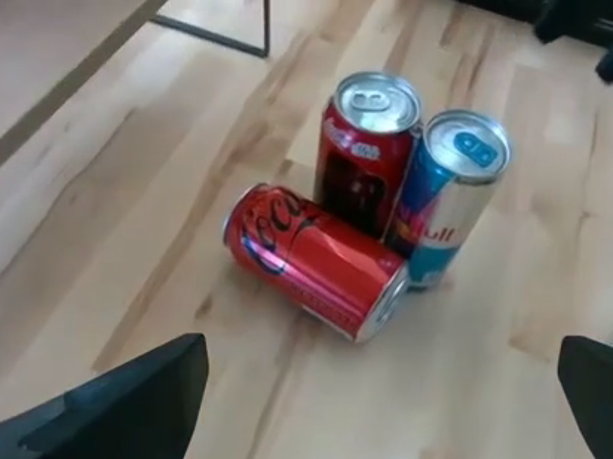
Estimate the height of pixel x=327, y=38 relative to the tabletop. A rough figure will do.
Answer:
0 mm
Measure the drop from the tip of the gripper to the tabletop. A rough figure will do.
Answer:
217 mm
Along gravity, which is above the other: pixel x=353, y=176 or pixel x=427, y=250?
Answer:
pixel x=353, y=176
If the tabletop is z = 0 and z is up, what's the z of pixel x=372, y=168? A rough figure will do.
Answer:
101 mm
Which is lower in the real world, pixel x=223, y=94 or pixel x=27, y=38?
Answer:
pixel x=223, y=94
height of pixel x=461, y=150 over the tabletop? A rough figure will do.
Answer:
133 mm
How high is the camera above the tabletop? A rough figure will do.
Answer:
320 mm
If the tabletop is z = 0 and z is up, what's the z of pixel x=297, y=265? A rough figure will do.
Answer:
55 mm
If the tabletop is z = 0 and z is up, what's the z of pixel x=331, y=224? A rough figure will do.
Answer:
63 mm
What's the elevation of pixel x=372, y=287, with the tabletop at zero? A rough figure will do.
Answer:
63 mm
